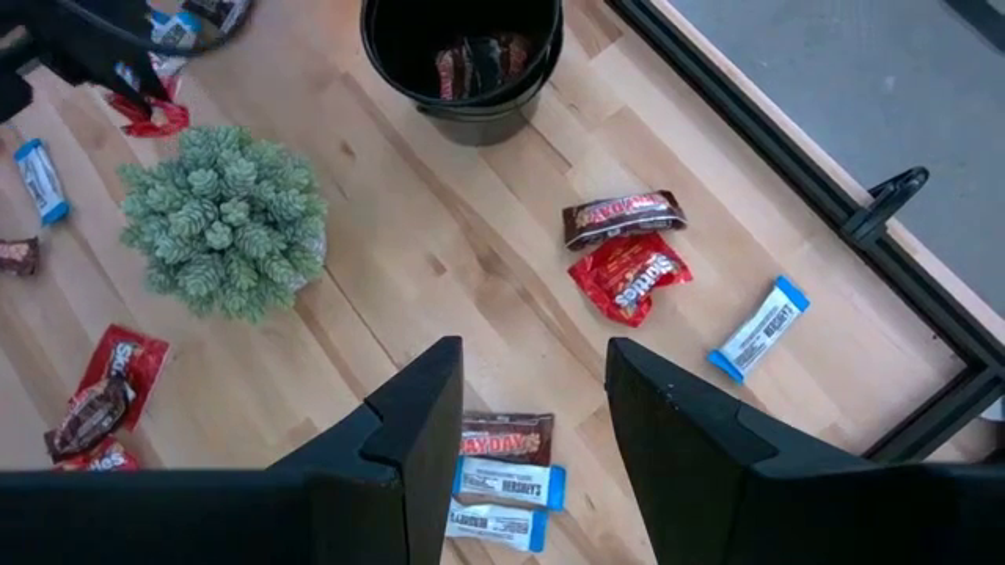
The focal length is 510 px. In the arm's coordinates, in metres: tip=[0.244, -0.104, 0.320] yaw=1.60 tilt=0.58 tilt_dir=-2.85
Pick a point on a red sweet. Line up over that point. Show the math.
Red sweet: pixel (633, 266)
Spot straight below the gripper: (576, 379)
Offset right in the picture ≈ 0.049 m
Offset up in the picture ≈ 0.093 m
Picture right, in the arm's axes = (cos(yaw), sin(yaw)) = (cos(1.60), sin(1.60)) = (-0.029, 1.000)
Picture up, in the arm's axes = (-sin(yaw), cos(yaw)) = (-1.000, -0.029)
Move = offset right * picture right + offset up * picture up = 0.049 * (-0.029, 1.000) + 0.093 * (-1.000, -0.029) = (-0.094, 0.046) m
New position = tip + move = (0.244, -0.104) + (-0.094, 0.046) = (0.150, -0.058) m
Length of the move = sqrt((-0.094)^2 + 0.046^2) = 0.105 m
Lined up before the move (within 0.02 m)? 0.105 >= 0.02, so no
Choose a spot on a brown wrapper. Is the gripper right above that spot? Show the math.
Brown wrapper: pixel (500, 437)
Spot straight below the gripper: (576, 379)
Offset right in the picture ≈ -0.060 m
Offset up in the picture ≈ -0.044 m
Picture right, in the arm's axes = (cos(yaw), sin(yaw)) = (cos(1.60), sin(1.60)) = (-0.029, 1.000)
Picture up, in the arm's axes = (-sin(yaw), cos(yaw)) = (-1.000, -0.029)
Move = offset right * picture right + offset up * picture up = -0.060 * (-0.029, 1.000) + (-0.044) * (-1.000, -0.029) = (0.046, -0.059) m
New position = tip + move = (0.244, -0.104) + (0.046, -0.059) = (0.290, -0.163) m
Length of the move = sqrt(0.046^2 + (-0.059)^2) = 0.075 m
Lined up (within 0.02 m)? 0.075 >= 0.02, so no
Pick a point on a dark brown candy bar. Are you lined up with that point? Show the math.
Dark brown candy bar: pixel (599, 220)
Spot straight below the gripper: (576, 379)
Offset right in the picture ≈ 0.022 m
Offset up in the picture ≈ 0.128 m
Picture right, in the arm's axes = (cos(yaw), sin(yaw)) = (cos(1.60), sin(1.60)) = (-0.029, 1.000)
Picture up, in the arm's axes = (-sin(yaw), cos(yaw)) = (-1.000, -0.029)
Move = offset right * picture right + offset up * picture up = 0.022 * (-0.029, 1.000) + 0.128 * (-1.000, -0.029) = (-0.129, 0.018) m
New position = tip + move = (0.244, -0.104) + (-0.129, 0.018) = (0.115, -0.086) m
Length of the move = sqrt((-0.129)^2 + 0.018^2) = 0.130 m
Lined up (within 0.02 m)? 0.130 >= 0.02, so no
